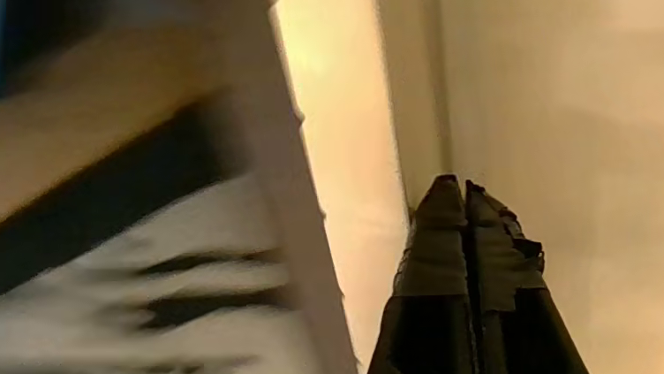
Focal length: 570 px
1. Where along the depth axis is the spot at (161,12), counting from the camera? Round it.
It's about 56 cm away.
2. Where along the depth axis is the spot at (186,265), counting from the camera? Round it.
It's about 71 cm away.
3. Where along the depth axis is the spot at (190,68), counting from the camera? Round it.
It's about 58 cm away.
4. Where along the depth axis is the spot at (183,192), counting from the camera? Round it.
It's about 66 cm away.
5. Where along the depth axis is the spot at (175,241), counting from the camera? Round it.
It's about 70 cm away.
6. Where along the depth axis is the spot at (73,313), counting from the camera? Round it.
It's about 80 cm away.
